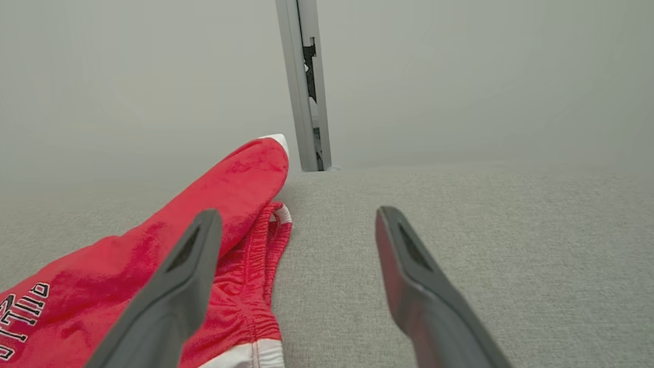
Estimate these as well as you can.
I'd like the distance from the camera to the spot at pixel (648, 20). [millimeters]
638 mm

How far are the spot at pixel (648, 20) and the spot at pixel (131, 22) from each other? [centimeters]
89.2 cm

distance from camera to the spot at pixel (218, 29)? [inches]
26.7 in

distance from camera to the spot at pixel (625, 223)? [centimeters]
35.1 cm

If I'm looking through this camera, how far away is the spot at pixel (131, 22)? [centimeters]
67.2 cm

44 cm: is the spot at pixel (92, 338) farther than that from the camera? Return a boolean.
false

